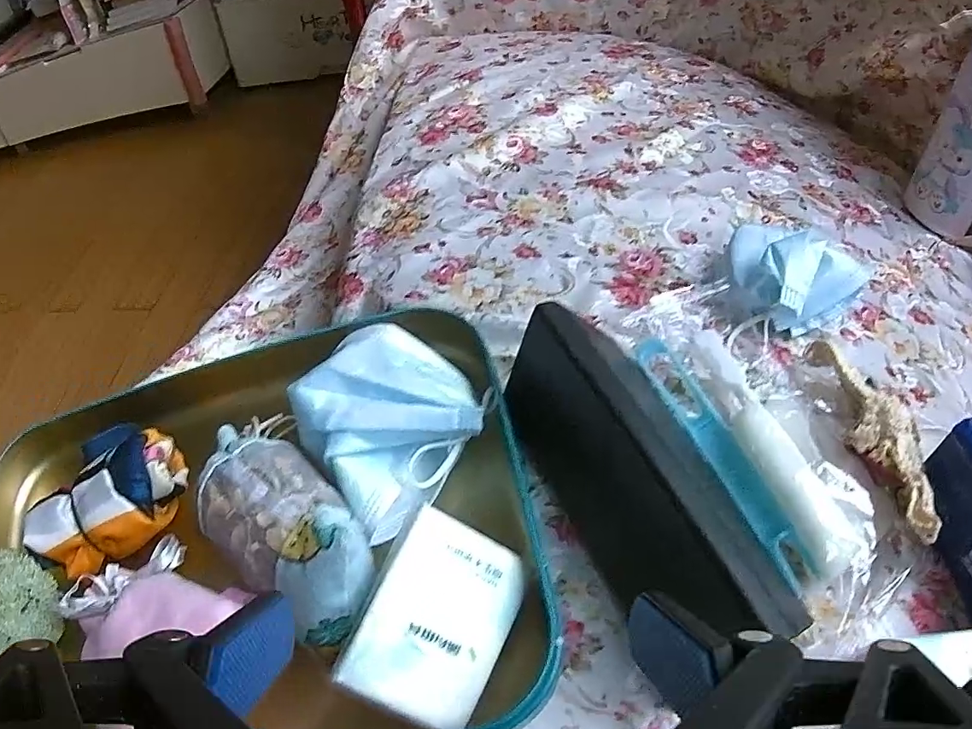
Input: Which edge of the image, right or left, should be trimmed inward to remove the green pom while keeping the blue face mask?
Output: left
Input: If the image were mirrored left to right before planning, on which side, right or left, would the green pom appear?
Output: right
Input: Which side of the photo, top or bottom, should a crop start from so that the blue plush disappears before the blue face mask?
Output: bottom
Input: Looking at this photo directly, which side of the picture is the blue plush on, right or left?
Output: left
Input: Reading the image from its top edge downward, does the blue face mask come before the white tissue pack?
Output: yes
